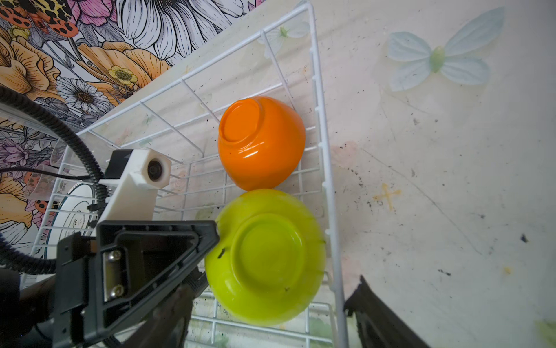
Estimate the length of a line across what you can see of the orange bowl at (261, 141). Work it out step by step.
Physical span ≈ 10.1 cm
Edge pixels: (218, 147), (305, 138)
Span in the image = √((305 - 218)² + (147 - 138)²) = 87 px
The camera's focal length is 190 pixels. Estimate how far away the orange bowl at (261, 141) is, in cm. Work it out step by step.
Depth = focal length × physical span / span in the image = 190 × 10.1 / 87 = 22.1 cm
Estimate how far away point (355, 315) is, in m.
0.092
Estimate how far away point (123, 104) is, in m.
0.582
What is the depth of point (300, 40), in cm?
32.1
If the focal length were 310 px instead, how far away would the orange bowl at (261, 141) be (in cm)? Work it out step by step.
Depth = focal length × physical span / span in the image = 310 × 10.1 / 87 = 36.0 cm
